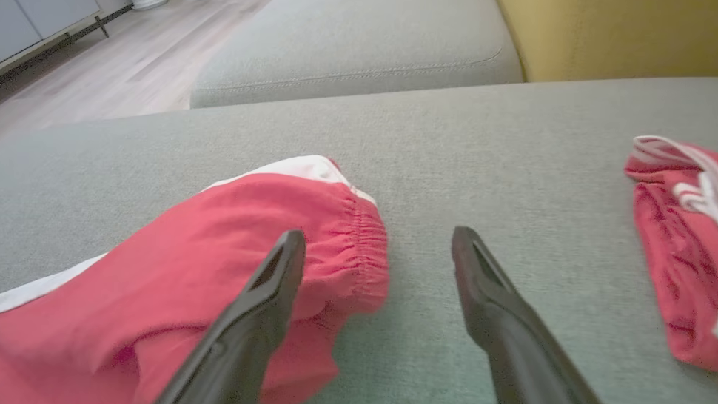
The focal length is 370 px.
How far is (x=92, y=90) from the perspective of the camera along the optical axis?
1780 millimetres

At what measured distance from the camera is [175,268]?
142 mm

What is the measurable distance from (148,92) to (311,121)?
5.151ft

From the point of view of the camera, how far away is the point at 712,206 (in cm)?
17.2

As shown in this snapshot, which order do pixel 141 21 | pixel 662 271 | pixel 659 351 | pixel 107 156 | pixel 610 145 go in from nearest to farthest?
pixel 659 351
pixel 662 271
pixel 610 145
pixel 107 156
pixel 141 21

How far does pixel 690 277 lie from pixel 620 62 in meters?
0.38

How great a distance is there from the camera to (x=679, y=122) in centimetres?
28.0

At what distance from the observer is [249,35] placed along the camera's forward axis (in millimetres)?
708

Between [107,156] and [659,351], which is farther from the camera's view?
[107,156]

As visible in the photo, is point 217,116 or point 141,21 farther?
point 141,21

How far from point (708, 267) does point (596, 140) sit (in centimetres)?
13.4

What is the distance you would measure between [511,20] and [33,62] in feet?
10.10

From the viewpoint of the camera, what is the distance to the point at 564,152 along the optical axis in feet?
0.88

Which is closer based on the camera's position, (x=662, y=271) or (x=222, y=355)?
(x=222, y=355)

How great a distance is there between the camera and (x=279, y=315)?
86 mm

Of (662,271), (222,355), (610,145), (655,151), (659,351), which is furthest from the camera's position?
(610,145)

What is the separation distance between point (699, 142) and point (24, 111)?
2437mm

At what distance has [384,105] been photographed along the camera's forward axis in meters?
0.38

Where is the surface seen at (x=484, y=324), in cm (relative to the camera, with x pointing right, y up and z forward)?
(2.8, -2.8, 8.1)

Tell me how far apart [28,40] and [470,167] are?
2807mm

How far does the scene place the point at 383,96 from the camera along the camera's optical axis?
400 mm

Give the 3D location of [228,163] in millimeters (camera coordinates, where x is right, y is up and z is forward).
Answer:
(-117, 35, 332)

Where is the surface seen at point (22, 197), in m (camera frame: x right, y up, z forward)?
(-0.340, 0.005, 0.368)
